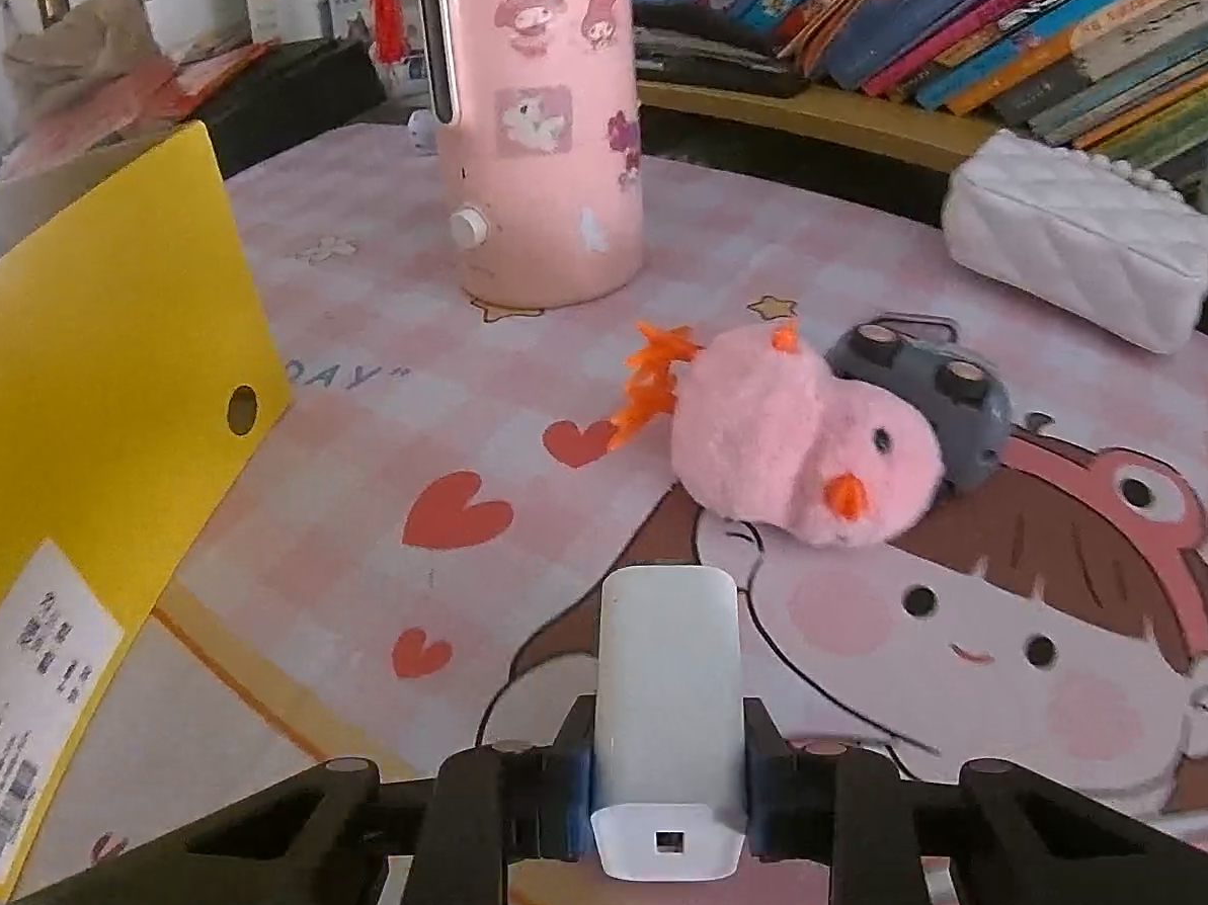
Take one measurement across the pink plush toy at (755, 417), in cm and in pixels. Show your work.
Actual size ~ 9.1 cm
Opposite edges: (630, 379), (940, 475)
Size in pixels = sqrt((940 - 630)**2 + (475 - 379)**2) = 325 px
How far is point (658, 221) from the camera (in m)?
0.363
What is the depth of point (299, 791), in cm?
7.8
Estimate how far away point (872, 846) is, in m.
0.071
